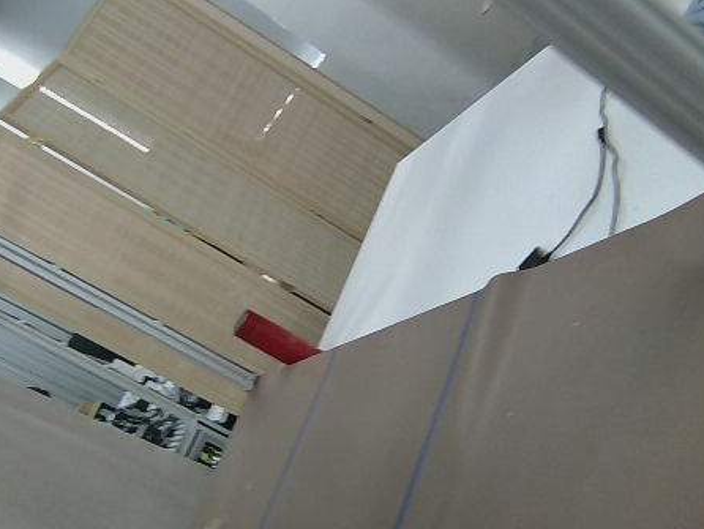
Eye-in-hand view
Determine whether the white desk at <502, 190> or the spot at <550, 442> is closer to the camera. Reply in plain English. Looks like the spot at <550, 442>.
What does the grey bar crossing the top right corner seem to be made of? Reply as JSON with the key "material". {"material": "metal"}
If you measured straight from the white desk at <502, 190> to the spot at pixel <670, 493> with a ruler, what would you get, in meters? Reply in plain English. Best guess: 0.82 meters.
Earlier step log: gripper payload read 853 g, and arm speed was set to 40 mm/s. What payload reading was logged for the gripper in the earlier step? 853 g
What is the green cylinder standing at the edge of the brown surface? The cylinder at the edge of the brown surface is red, not green.
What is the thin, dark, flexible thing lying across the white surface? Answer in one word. Cable
